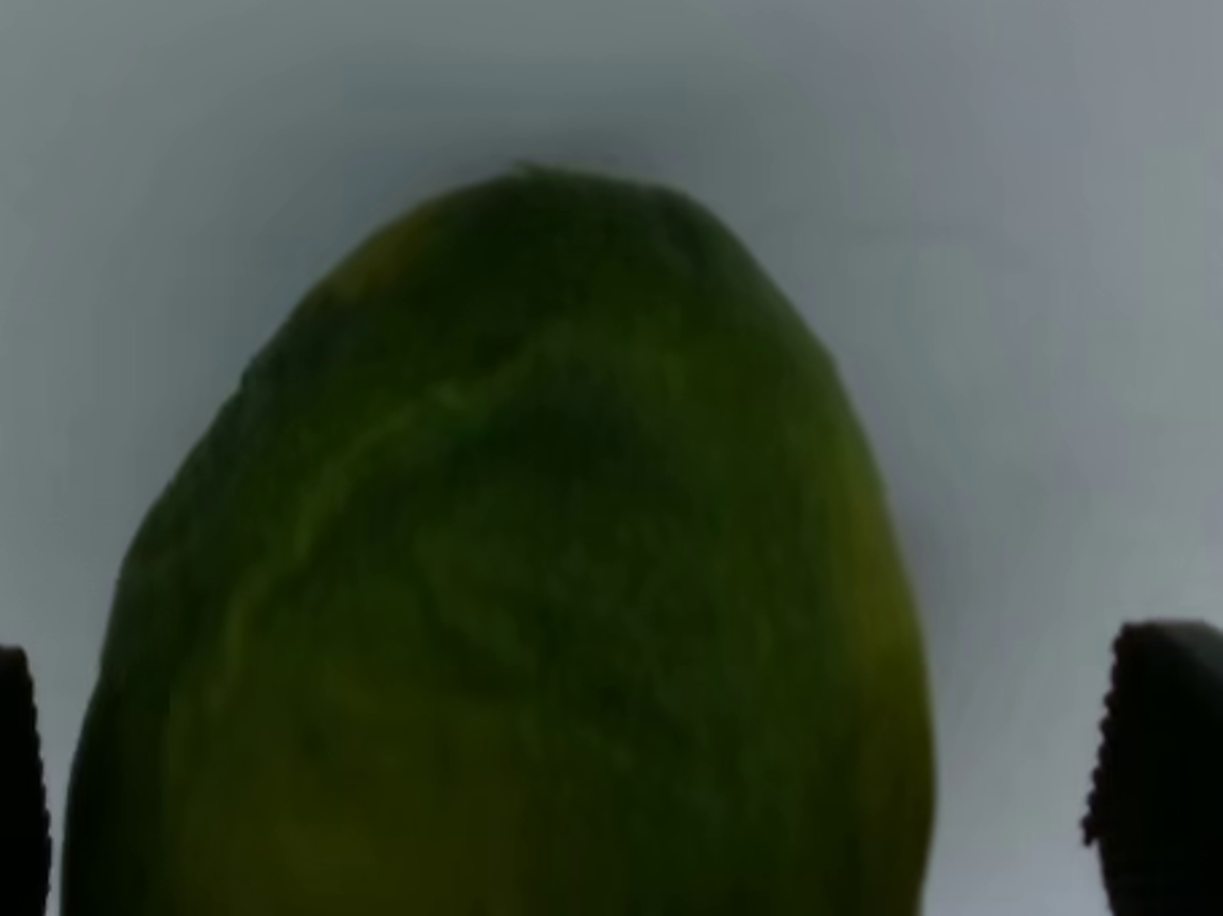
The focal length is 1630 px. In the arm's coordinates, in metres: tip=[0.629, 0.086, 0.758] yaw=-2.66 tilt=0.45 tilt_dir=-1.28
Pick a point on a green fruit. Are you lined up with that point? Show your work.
Green fruit: at (515, 575)
Where the gripper would land: (574, 685)
Gap right in the image ~ -0.006 m
Gap up in the image ~ 0.012 m
Image right, in the arm's axes = (cos(yaw), sin(yaw)) = (cos(-2.66), sin(-2.66)) = (-0.886, -0.463)
Image up, in the arm's axes = (-sin(yaw), cos(yaw)) = (0.463, -0.886)
Move = gap right * image right + gap up * image up = -0.006 * (-0.886, -0.463) + 0.012 * (0.463, -0.886) = (0.011, -0.008) m
New position = tip + move = (0.629, 0.086) + (0.011, -0.008) = (0.640, 0.078) m
Distance to move = sqrt(0.011**2 + (-0.008)**2) = 0.014 m
Lined up (within 0.02 m)? 0.014 < 0.02, so yes
